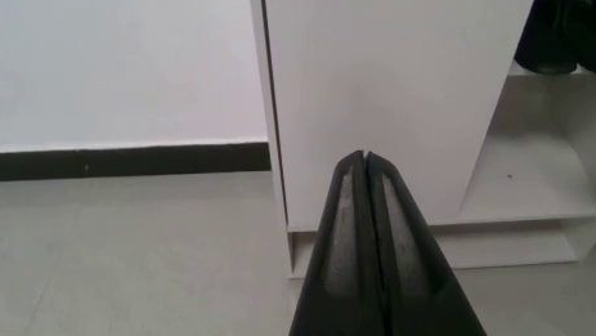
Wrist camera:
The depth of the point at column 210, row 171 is 71.3 cm.
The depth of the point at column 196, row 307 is 56.5 cm.
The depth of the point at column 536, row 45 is 43.6 cm.
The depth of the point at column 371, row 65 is 35.5 cm.
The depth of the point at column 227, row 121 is 65.8 cm.
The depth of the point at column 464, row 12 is 32.5 cm.
